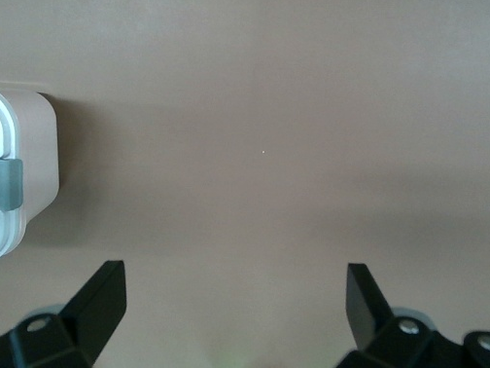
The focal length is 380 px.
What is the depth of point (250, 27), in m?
0.58
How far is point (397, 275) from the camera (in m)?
0.64
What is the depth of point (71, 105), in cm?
60.0
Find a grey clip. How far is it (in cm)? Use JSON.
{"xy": [7, 183], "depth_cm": 46.0}
